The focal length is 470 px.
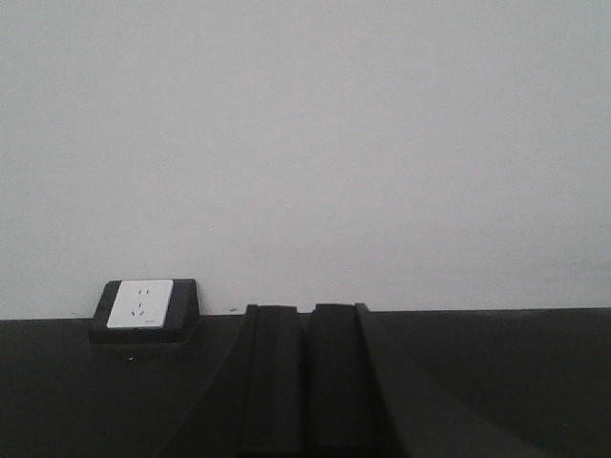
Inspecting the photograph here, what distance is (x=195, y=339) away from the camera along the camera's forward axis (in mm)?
732

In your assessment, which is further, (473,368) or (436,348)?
(436,348)

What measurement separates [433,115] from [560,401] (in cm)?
41.3

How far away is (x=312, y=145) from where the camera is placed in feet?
2.401

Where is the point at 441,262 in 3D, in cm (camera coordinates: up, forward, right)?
(-8.0, 77.0, 22.1)

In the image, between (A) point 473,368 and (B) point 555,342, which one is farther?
(B) point 555,342

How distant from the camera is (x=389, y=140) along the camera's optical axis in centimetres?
72.6

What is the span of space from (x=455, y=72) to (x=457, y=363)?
0.414 m

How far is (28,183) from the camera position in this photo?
29.89 inches

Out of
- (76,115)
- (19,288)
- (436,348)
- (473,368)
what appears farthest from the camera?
(19,288)

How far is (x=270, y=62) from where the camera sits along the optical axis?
0.706m

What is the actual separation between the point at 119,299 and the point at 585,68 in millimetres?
786

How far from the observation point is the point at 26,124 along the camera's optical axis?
29.09 inches

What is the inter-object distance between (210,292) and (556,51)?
648mm

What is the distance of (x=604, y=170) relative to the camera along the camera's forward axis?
0.720 metres

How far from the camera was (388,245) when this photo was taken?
766 mm

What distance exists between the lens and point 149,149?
0.741 meters

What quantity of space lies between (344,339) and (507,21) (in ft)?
2.322

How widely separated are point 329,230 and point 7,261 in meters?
0.540

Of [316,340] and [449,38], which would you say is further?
[449,38]

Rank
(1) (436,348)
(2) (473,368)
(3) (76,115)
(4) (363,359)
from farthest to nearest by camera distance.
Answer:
(3) (76,115), (1) (436,348), (2) (473,368), (4) (363,359)

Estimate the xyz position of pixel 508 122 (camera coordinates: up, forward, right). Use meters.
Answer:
(0.137, 0.712, 0.304)

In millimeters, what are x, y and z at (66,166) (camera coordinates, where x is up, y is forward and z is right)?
(75, 751, -378)
